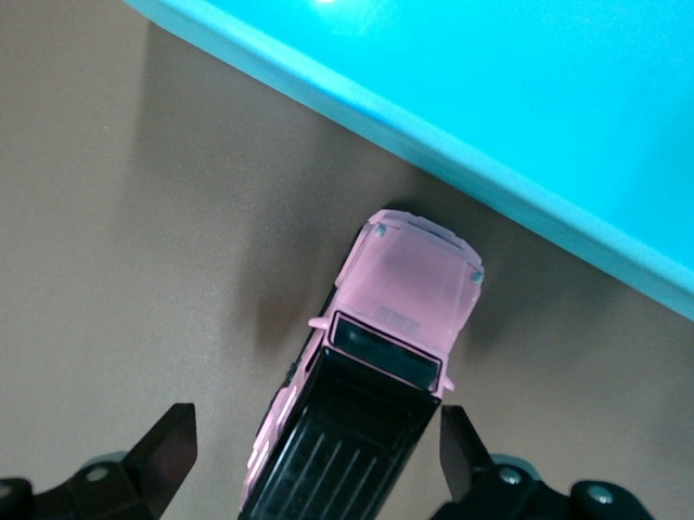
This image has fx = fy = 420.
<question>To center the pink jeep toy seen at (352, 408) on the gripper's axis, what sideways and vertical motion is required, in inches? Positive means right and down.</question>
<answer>0.5, -0.7</answer>
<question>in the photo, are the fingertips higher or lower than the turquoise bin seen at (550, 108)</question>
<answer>lower</answer>
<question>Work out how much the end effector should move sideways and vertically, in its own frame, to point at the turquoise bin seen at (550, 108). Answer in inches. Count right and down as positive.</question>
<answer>3.5, -4.7</answer>
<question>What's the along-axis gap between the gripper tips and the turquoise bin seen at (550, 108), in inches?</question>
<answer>0.4</answer>
